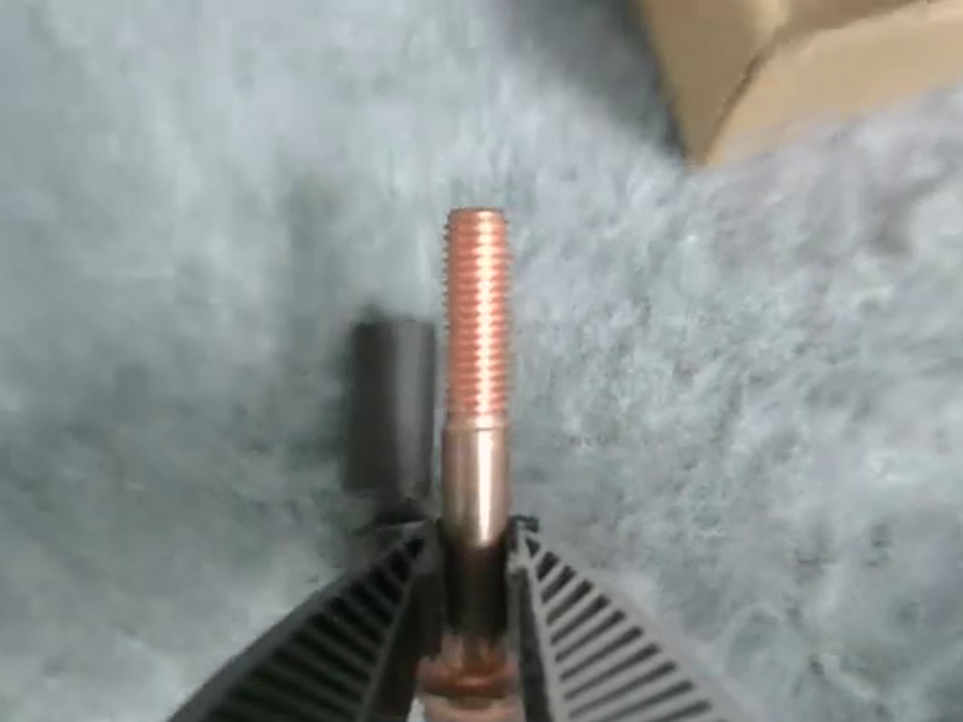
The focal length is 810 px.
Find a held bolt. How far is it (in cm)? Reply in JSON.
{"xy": [476, 335], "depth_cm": 12.4}
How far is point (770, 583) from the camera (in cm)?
16.5
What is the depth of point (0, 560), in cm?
17.9
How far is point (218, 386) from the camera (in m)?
0.176
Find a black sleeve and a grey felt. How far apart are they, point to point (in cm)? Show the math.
Black sleeve: pixel (391, 406), depth ≈ 16.1 cm
Grey felt: pixel (133, 209), depth ≈ 17.9 cm
Offset across the image ≈ 7.3 cm
Depth offset = 17.9 − 16.1 = 1.8 cm
Straight-line distance = √(offset across the image² + depth offset²) = √(7.3² + 1.8²) = 7.5 cm
